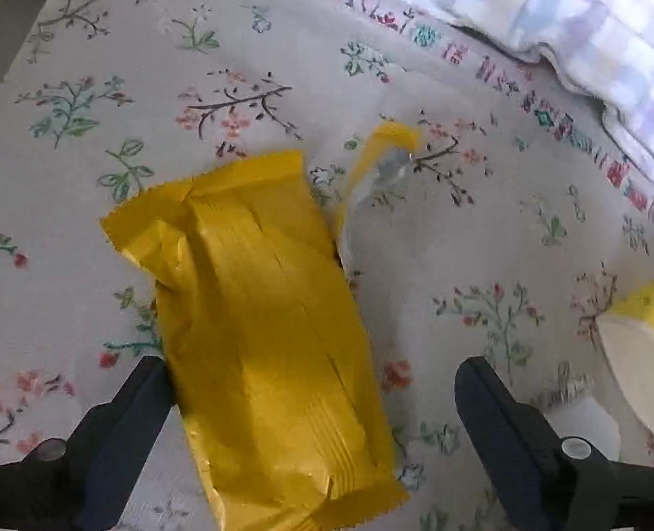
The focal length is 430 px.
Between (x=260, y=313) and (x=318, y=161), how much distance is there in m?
0.079

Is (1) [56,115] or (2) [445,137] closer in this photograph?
(1) [56,115]

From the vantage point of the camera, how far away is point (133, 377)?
96 mm

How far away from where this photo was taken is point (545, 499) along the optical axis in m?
0.064

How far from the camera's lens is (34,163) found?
0.135 meters

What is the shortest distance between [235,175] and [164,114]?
0.171 feet

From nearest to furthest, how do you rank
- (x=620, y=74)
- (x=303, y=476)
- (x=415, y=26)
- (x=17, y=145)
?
1. (x=303, y=476)
2. (x=17, y=145)
3. (x=620, y=74)
4. (x=415, y=26)

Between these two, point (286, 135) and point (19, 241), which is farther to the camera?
point (286, 135)

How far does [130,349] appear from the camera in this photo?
4.72 inches

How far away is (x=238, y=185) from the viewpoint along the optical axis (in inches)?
5.43

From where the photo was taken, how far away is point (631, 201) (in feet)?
0.781

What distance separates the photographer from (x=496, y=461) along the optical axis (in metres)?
0.085

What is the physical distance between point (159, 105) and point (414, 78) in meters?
0.135

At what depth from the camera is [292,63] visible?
0.630 ft

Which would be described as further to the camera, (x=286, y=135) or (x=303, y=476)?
(x=286, y=135)

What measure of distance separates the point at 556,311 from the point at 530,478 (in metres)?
0.127

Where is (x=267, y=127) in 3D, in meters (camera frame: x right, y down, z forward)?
(-0.025, -0.058, 0.171)

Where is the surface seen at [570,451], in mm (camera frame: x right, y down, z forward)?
(50, 38, 71)

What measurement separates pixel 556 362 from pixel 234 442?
5.45 inches

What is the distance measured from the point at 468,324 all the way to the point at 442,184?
6.6 cm

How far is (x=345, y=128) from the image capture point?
7.21 inches

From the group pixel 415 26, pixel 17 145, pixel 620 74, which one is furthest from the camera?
pixel 415 26

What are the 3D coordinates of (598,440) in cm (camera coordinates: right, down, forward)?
(9.8, 6.4, 12.1)
